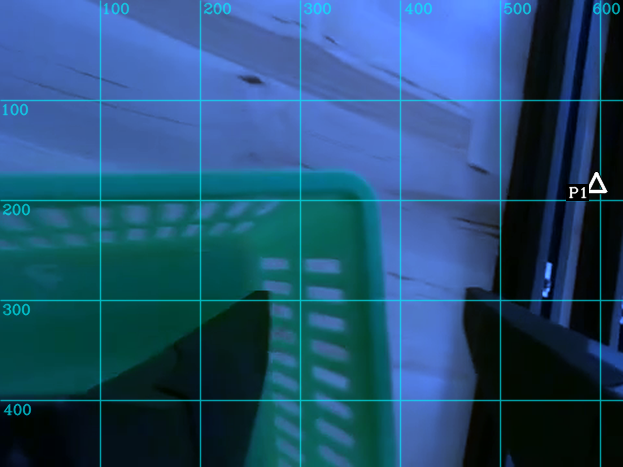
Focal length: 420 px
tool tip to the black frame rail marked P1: 18 cm
